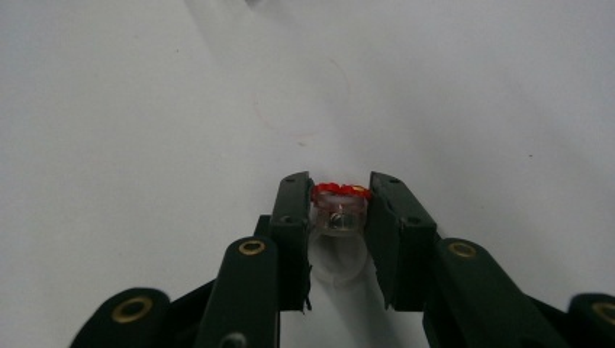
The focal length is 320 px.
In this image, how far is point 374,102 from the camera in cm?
12.7

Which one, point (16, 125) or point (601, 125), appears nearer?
point (601, 125)

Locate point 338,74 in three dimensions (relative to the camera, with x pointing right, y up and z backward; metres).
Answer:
(0.013, 0.041, -0.132)

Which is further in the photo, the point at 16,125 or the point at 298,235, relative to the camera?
the point at 16,125

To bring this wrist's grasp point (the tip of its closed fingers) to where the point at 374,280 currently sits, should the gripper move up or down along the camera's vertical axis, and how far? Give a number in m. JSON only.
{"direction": "down", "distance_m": 0.030}

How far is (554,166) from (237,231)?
0.383 feet

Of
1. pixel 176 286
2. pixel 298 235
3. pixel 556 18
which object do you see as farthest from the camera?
pixel 556 18

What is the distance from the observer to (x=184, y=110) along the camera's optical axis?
0.13 meters

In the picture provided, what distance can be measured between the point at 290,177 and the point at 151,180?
6.1cm

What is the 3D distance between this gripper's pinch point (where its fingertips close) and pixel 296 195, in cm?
3.2

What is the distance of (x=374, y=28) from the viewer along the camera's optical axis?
0.14 m

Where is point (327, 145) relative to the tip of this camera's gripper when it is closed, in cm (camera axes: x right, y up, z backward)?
(-0.1, 1.7, -1.0)

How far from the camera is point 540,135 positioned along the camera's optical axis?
116 mm

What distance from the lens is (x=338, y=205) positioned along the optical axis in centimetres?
8.6

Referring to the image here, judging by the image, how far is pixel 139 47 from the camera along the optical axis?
0.14 m

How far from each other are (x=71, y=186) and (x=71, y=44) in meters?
0.07

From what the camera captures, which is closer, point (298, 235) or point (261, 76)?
point (298, 235)

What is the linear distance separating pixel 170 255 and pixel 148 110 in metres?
0.06

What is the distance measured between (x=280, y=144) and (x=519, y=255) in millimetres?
92

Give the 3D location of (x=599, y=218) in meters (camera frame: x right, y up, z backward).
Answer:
(0.099, -0.015, -0.105)

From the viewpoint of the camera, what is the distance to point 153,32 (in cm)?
14.7

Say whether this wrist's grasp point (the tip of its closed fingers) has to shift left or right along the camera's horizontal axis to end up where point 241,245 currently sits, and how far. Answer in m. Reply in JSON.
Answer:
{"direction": "left", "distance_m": 0.023}

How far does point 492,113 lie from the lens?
0.12 metres

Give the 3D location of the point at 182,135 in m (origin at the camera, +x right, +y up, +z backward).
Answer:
(-0.051, 0.016, -0.129)

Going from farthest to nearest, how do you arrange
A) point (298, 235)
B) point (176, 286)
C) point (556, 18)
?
1. point (556, 18)
2. point (176, 286)
3. point (298, 235)

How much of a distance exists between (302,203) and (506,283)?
44 millimetres

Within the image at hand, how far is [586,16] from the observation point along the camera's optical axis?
0.429 ft
